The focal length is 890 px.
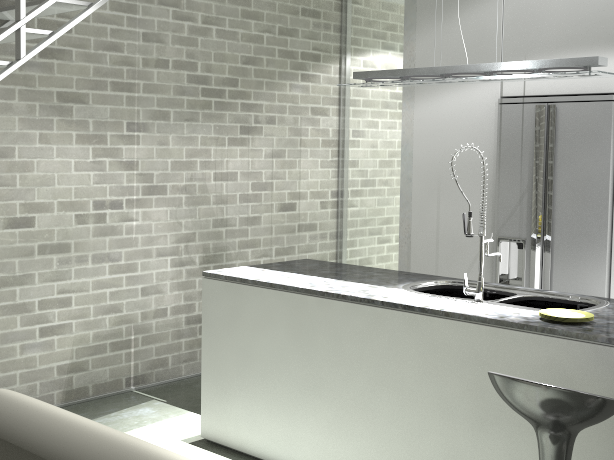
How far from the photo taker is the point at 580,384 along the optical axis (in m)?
3.59

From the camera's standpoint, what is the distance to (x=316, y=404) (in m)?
4.51

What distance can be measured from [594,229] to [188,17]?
10.0ft

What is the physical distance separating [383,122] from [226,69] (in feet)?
4.77

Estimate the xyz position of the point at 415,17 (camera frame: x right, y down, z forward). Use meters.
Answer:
(0.76, -1.49, 6.23)

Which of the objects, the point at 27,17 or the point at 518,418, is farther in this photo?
the point at 27,17

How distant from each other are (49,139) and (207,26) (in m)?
1.57

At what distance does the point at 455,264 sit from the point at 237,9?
8.07ft

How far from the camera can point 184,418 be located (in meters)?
5.51

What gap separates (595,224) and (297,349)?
208cm

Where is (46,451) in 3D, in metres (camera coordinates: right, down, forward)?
(-0.91, 0.78, 3.08)

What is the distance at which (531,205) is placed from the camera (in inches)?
225

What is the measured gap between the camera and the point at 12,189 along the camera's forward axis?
5.27 metres

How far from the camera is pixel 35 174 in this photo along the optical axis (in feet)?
17.7

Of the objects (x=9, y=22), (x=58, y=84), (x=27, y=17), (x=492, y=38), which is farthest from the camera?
(x=492, y=38)

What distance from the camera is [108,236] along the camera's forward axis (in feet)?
19.2

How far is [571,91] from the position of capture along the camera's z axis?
5.53 meters

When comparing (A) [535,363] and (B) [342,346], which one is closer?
(A) [535,363]

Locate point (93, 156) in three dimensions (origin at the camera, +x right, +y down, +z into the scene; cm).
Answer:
(-139, -48, 570)

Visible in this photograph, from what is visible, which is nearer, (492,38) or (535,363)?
(535,363)

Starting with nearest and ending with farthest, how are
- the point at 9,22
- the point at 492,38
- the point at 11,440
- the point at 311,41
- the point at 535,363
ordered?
the point at 11,440 < the point at 535,363 < the point at 9,22 < the point at 492,38 < the point at 311,41

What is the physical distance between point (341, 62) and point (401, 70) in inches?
108

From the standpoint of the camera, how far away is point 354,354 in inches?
170
